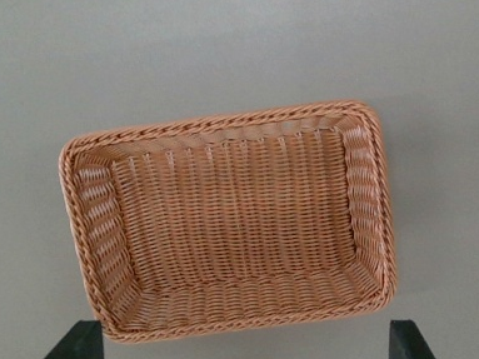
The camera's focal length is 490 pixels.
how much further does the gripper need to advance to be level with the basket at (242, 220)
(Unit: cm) The basket at (242, 220) is 41 centimetres ahead.
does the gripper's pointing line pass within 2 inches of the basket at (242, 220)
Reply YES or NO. NO.
